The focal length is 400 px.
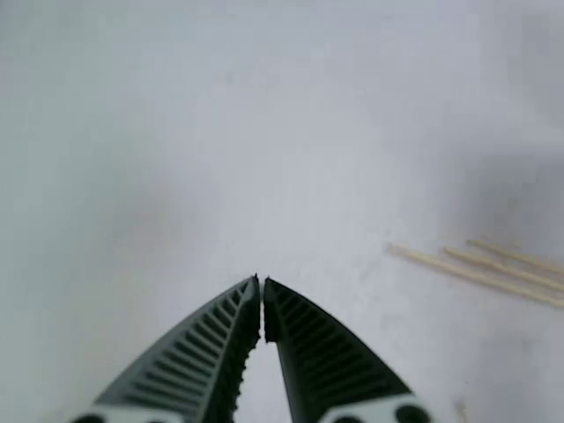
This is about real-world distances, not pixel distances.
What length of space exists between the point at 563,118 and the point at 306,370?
280mm

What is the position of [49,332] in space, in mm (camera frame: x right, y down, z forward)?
(-161, 90, 290)

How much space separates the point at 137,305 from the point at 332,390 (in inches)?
9.04

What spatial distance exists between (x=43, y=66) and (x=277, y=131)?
20.6 centimetres

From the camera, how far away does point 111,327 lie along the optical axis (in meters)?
0.28

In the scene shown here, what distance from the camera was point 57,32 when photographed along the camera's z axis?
339 mm

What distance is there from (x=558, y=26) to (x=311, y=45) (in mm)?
177

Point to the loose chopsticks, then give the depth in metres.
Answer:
[476,276], 0.258 metres

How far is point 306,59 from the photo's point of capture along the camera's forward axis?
304 millimetres

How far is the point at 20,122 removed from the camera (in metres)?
0.33

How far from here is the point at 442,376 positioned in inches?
9.88

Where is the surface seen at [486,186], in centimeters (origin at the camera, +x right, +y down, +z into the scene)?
(14.3, -1.4, 27.1)

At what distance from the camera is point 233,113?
0.30m

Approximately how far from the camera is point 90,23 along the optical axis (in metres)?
0.34

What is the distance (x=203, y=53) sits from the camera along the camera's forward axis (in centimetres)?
31.7
